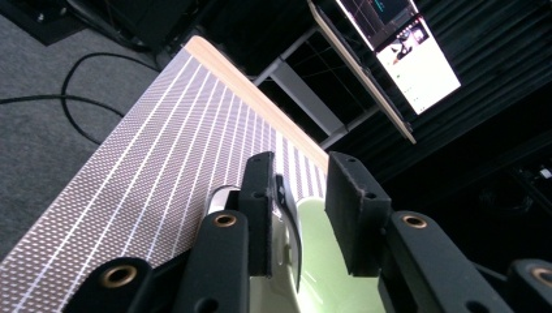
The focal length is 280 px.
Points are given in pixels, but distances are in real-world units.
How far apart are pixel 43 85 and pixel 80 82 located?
0.424ft

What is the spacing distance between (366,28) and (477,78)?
1.090 m

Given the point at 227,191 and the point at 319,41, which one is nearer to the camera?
the point at 227,191

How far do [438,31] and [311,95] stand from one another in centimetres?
103.9

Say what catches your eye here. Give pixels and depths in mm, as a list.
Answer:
- lit monitor (410, 55): 1880 mm

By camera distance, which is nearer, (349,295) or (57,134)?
(349,295)

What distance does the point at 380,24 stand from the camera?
1798mm

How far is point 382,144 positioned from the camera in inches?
101.64

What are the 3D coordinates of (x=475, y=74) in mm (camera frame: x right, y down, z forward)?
(1560, -638, 2187)

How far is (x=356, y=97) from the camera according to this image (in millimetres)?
2122

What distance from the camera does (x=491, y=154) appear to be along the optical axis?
1.499 m

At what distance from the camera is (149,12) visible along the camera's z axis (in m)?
1.310

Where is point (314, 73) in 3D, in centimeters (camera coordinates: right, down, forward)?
(28.3, -61.2, 208.2)

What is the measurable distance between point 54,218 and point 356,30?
6.591ft

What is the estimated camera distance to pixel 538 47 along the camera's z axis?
6.779ft

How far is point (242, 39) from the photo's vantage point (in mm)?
2105

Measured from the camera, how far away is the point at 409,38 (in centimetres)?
182.5

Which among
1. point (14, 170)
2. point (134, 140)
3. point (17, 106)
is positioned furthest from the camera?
point (17, 106)
